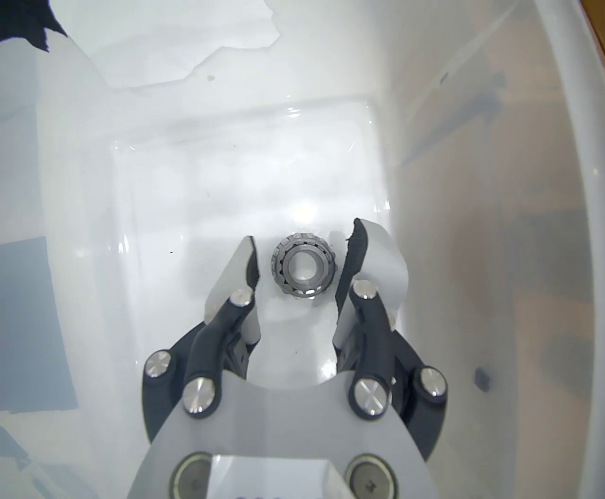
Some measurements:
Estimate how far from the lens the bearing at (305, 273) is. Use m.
0.127 metres.

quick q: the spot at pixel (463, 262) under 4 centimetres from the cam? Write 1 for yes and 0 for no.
0

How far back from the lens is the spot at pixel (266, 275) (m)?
0.137 metres.

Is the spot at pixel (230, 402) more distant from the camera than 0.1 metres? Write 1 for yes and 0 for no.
0

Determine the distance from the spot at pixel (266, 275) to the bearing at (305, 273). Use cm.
2.5 centimetres.

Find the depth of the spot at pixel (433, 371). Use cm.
6.6 centimetres.

